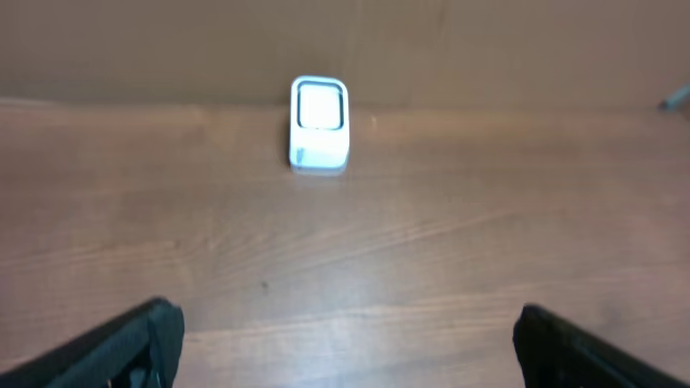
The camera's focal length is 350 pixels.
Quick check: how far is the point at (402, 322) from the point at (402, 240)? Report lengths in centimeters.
12.1 cm
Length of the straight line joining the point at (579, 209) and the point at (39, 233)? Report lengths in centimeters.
83.3 cm
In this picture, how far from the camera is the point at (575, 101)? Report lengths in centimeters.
76.9 cm
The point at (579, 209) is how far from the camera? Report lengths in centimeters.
62.9 cm
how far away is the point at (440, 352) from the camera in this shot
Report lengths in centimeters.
44.8 cm
